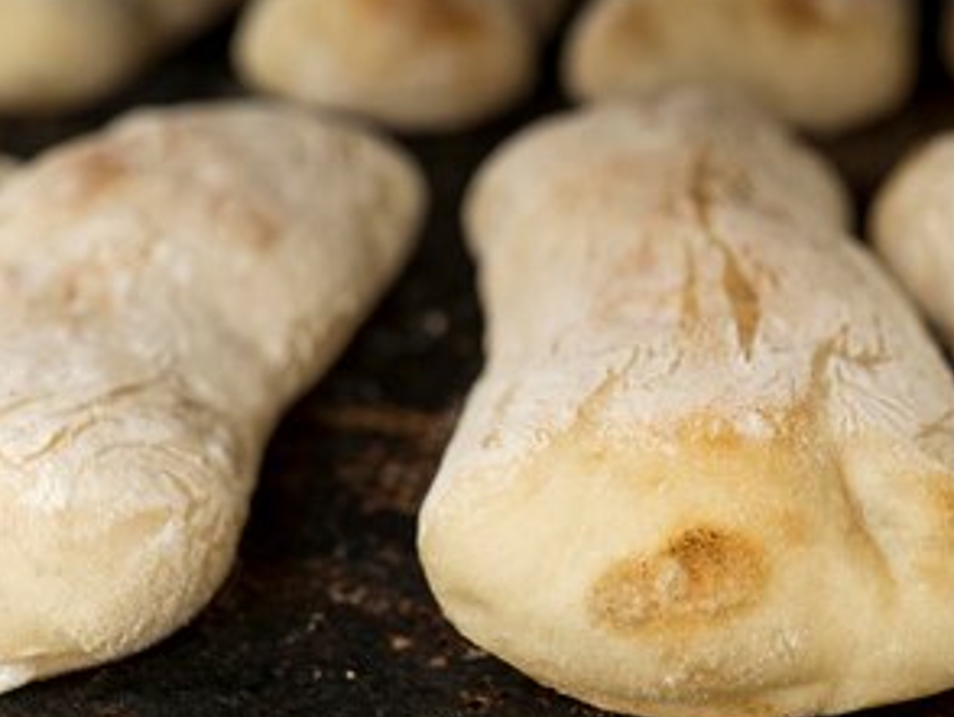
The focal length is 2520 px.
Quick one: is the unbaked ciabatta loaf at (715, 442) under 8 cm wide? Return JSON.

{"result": false}

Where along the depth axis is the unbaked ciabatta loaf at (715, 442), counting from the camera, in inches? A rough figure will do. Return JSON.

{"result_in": 19}

